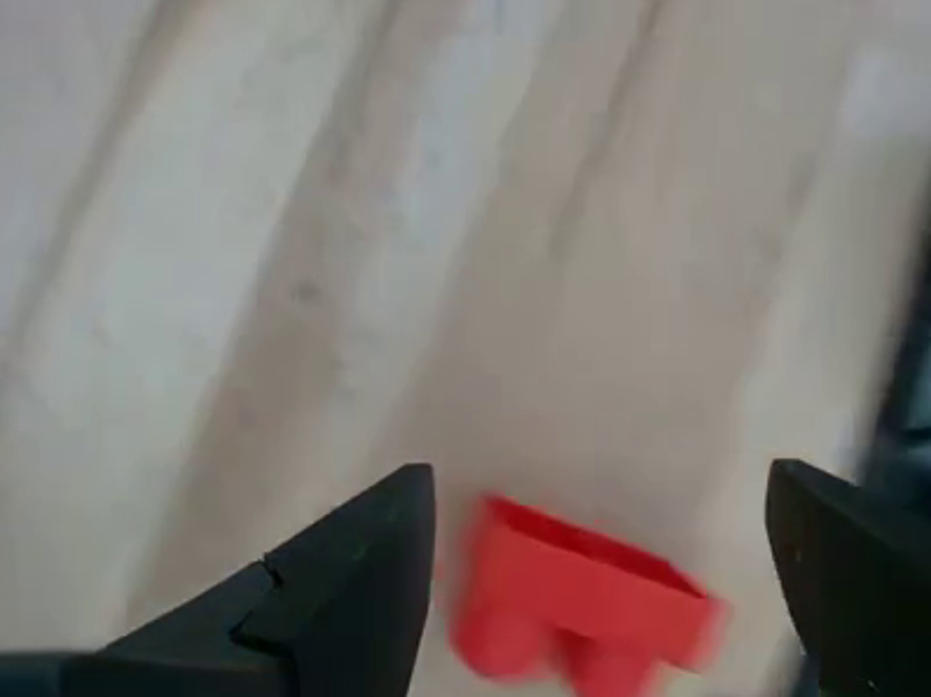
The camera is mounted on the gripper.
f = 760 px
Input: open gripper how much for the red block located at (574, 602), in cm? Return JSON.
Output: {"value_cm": 3.6}
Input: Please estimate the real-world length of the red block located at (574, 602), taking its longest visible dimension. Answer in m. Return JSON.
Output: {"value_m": 0.060}
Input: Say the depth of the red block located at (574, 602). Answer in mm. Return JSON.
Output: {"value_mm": 172}
